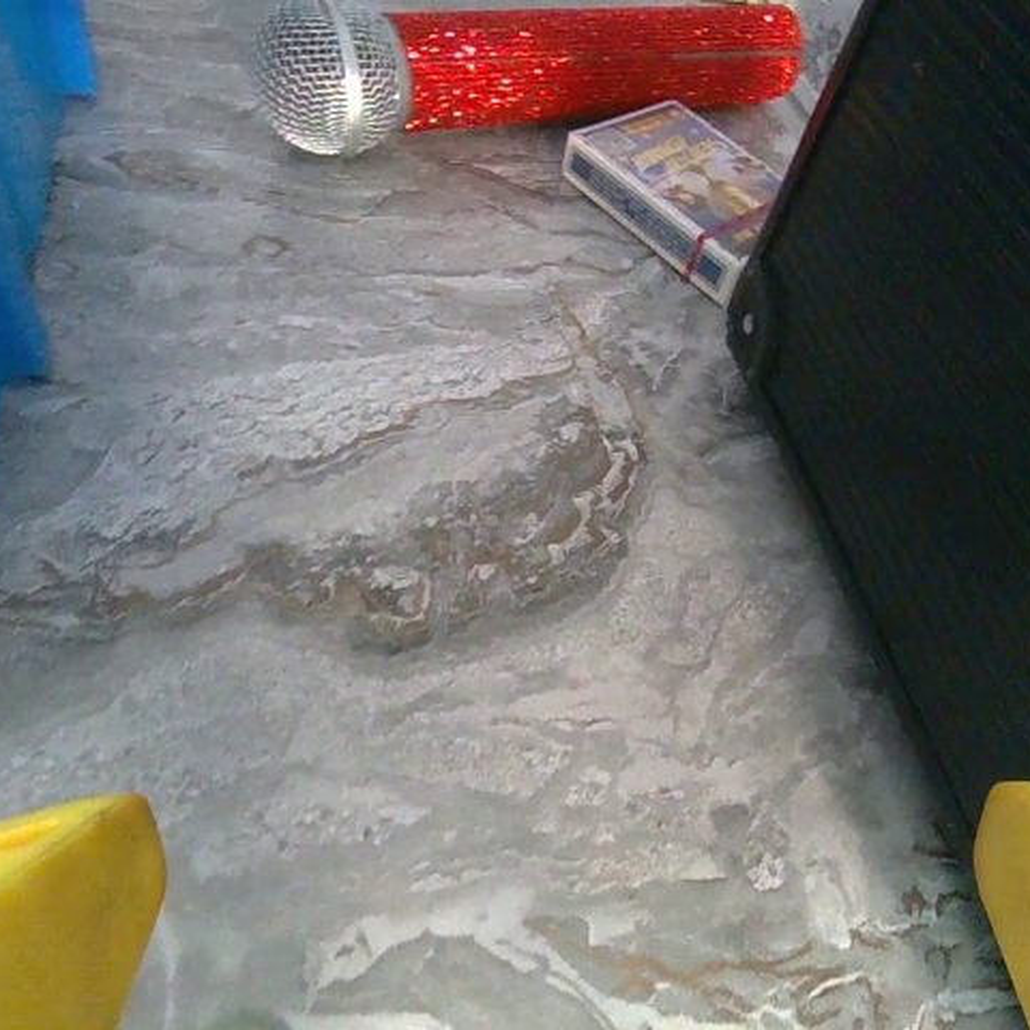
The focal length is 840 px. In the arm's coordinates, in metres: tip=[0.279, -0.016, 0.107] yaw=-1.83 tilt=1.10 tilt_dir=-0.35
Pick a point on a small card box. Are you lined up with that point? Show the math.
Small card box: pixel (679, 183)
Spot straight below the gripper: (498, 972)
Error right in the picture ≈ 0.056 m
Error up in the picture ≈ 0.252 m
Picture right, in the arm's axes = (cos(yaw), sin(yaw)) = (cos(-1.83), sin(-1.83)) = (-0.256, -0.967)
Picture up, in the arm's axes = (-sin(yaw), cos(yaw)) = (0.967, -0.256)
Move = error right × picture right + error up × picture up = 0.056 × (-0.256, -0.967) + 0.252 × (0.967, -0.256) = (0.229, -0.119) m
Target = tip + move = (0.279, -0.016) + (0.229, -0.119) = (0.508, -0.135) m
Distance to move = √(0.229² + (-0.119)²) = 0.258 m
Lined up (within 0.02 m)? 0.258 ≥ 0.02, so no
